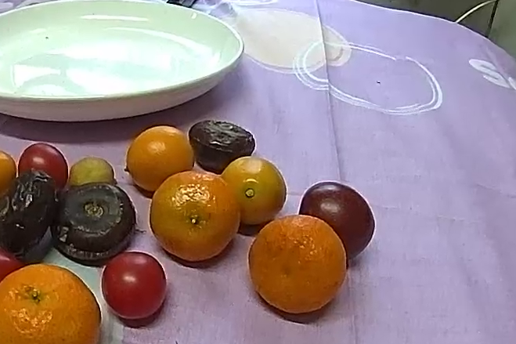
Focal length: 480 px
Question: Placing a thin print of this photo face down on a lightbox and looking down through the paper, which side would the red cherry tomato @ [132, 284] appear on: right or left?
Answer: Right

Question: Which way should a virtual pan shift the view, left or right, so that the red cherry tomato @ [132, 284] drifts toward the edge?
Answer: Right

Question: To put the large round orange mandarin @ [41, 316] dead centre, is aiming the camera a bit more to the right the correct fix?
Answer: No

